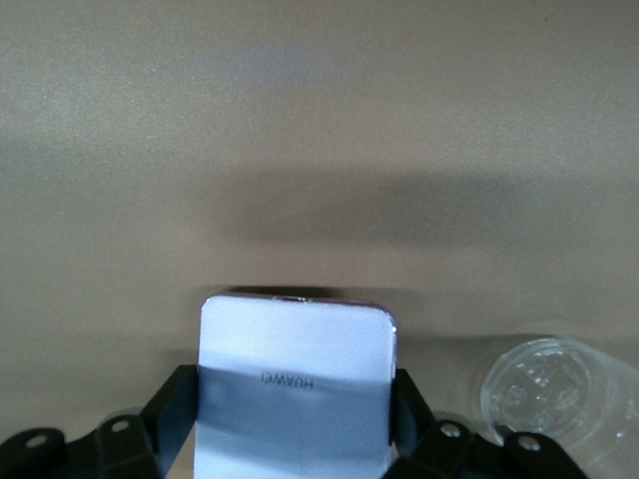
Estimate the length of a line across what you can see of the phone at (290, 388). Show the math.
Physical size ≈ 6.9 cm
Endpoints: (198, 385), (390, 393)
Apparent size = sqrt((390 - 198)^2 + (393 - 385)^2) = 192 px
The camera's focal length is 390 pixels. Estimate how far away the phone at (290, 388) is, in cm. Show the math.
Depth = focal length * physical size / apparent size = 390 * 6.9 / 192 = 14.0 cm
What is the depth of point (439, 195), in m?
0.16
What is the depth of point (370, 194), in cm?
15.9
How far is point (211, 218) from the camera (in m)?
0.16
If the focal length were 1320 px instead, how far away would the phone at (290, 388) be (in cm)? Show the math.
Depth = focal length * physical size / apparent size = 1320 * 6.9 / 192 = 47.4 cm
